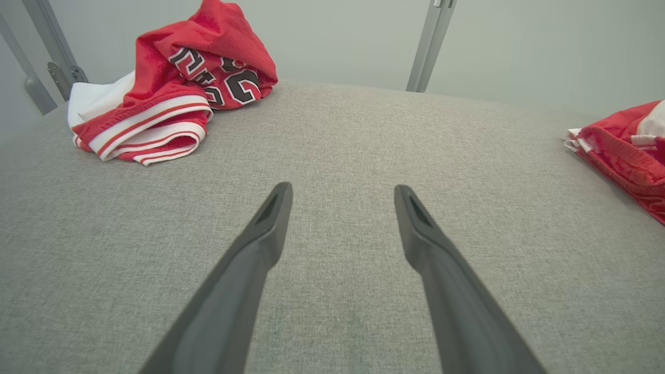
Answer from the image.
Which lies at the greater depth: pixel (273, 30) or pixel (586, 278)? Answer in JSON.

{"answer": "pixel (273, 30)"}

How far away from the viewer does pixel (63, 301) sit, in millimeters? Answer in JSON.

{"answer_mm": 141}

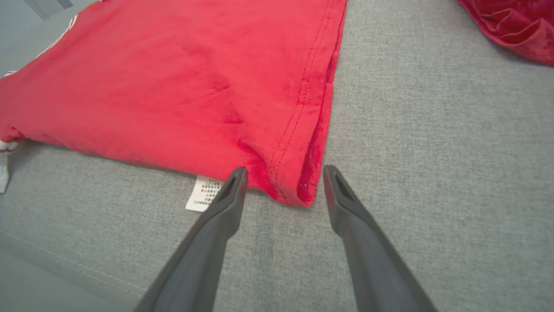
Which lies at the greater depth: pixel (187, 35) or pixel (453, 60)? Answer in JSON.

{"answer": "pixel (187, 35)"}

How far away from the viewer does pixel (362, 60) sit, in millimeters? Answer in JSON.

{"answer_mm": 156}

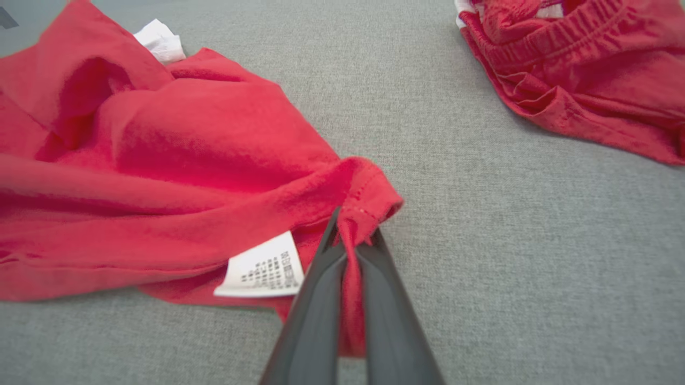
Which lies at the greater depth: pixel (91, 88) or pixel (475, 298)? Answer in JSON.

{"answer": "pixel (91, 88)"}

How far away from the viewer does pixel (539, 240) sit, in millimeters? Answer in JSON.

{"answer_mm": 119}

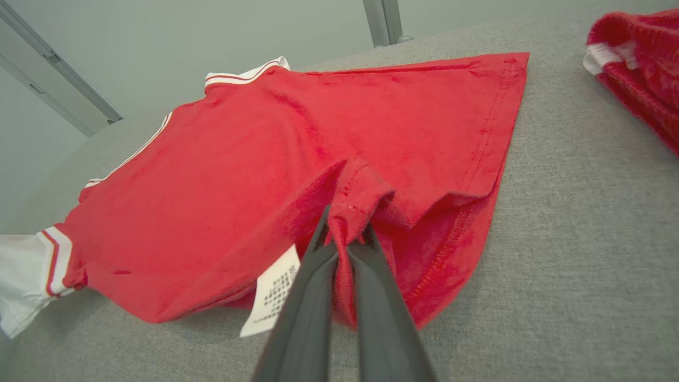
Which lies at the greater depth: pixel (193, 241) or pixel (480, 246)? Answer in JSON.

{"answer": "pixel (193, 241)"}

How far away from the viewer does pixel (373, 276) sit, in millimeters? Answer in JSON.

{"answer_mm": 67}

